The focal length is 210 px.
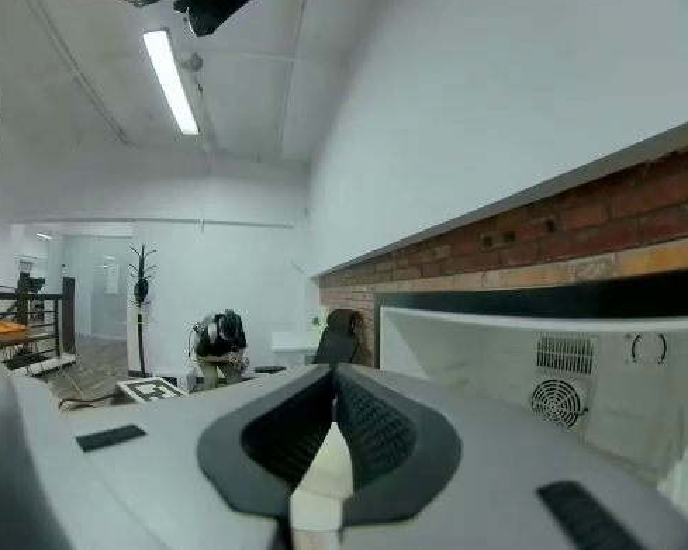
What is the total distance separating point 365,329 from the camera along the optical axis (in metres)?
1.403

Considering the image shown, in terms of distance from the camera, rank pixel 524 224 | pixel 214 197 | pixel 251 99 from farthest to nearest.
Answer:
1. pixel 214 197
2. pixel 251 99
3. pixel 524 224

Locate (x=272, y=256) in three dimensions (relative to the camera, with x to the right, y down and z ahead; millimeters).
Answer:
(-933, -235, 2674)

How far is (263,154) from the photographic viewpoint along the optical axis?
2684 millimetres

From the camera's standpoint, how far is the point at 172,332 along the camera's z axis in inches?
86.00

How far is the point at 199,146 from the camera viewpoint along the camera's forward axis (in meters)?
2.383

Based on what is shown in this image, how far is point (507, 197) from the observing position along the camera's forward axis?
379mm

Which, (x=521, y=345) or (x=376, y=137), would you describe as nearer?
(x=521, y=345)

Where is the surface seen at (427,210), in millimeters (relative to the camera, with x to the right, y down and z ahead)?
(261, -201, 628)

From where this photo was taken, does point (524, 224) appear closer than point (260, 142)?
Yes

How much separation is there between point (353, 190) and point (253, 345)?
2.255 m

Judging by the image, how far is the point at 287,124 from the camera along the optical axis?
6.563 feet

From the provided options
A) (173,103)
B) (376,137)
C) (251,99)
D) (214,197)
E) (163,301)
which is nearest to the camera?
(376,137)

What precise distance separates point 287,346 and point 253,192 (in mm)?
2089

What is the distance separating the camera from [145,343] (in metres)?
2.044

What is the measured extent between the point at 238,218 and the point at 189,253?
2.587 feet

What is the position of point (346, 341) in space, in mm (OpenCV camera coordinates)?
(20, 433, 1368)

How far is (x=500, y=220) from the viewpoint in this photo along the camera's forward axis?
20.12 inches

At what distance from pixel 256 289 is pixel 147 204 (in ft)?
6.433

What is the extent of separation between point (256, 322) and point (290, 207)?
1.600 metres

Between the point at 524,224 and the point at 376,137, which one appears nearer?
the point at 524,224

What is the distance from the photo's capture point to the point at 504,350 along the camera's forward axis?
311 mm

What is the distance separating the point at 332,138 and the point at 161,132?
2591mm
